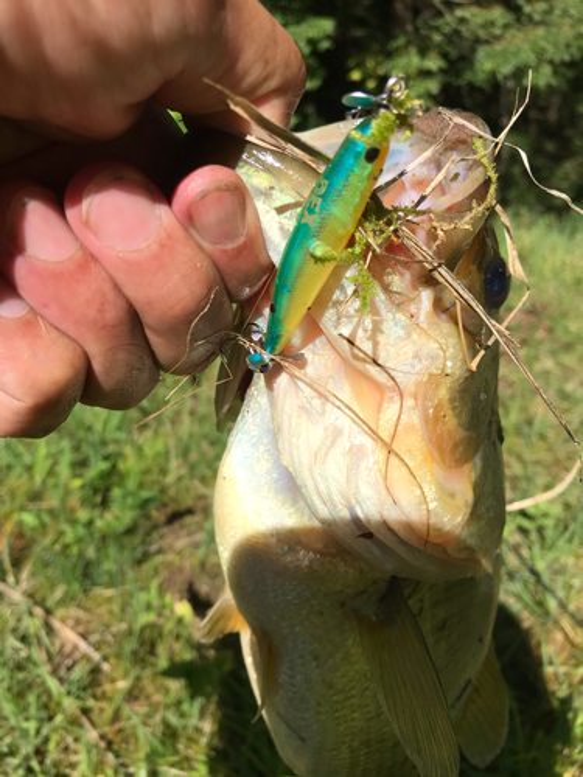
Operator: Would you mind estimating how wide the fishing lure at pixel column 328, row 218 is? Give it in centimetres. Tell me briefly.
Robot: The fishing lure at pixel column 328, row 218: about 1.2 cm.
Operator: What's the distance between the treble hook at pixel column 381, row 98 and the fishing lure at pixel column 328, row 218? Give it in centimetres. Tell me briefly.
Robot: Close to 2.7 cm.
Operator: Could you estimate how far the treble hook at pixel column 381, row 98 is from the camera? Give it in centimetres. Tell me briefly.
Robot: The depth is 17.3 cm.
Operator: I'm curious how long the fishing lure at pixel column 328, row 218 is. Give it in centimetres. Tell me briefly.
Robot: Roughly 7.0 cm.
